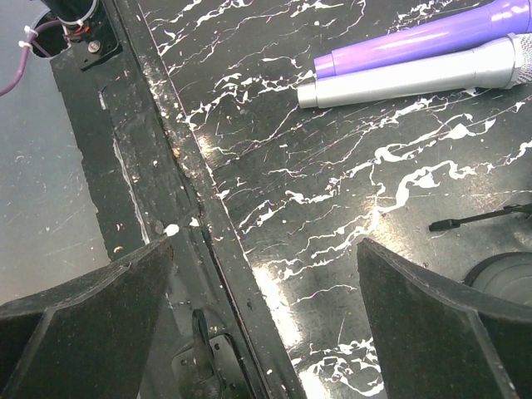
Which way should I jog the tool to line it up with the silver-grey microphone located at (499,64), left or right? Right, I think.
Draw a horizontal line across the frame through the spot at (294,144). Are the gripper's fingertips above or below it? The gripper's fingertips appear below the spot at (294,144) in the frame.
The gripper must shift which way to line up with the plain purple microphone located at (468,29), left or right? My answer: right.
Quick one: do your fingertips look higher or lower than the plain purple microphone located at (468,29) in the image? In the image, the fingertips appear lower than the plain purple microphone located at (468,29).
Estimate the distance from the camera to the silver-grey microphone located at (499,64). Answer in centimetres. It's 29.7 cm away.
